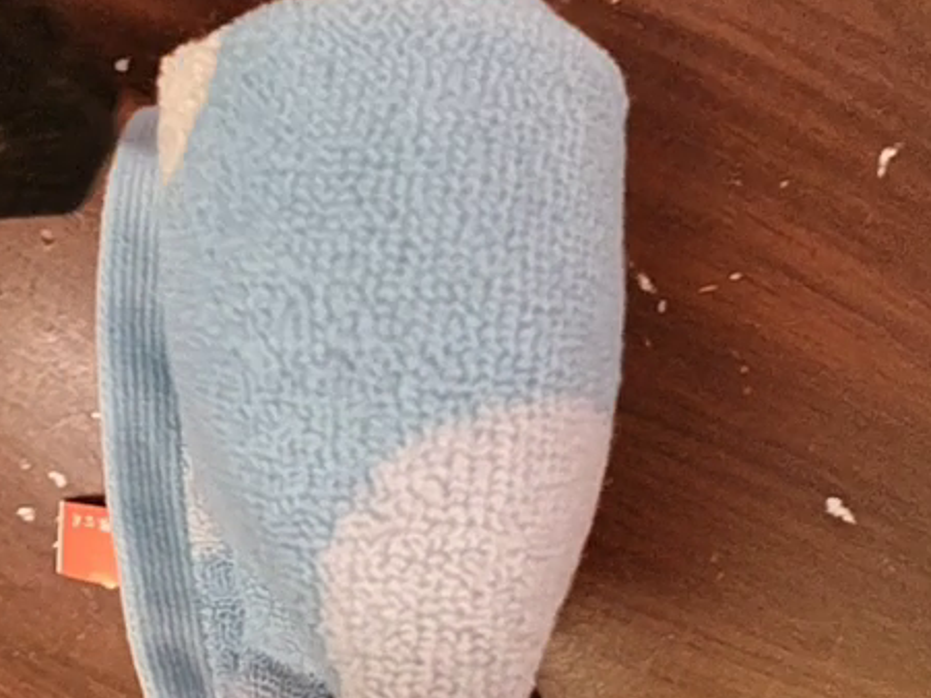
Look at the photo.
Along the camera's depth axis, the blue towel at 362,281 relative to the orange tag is closer.
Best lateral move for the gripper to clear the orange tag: right.
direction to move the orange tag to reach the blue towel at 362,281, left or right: right
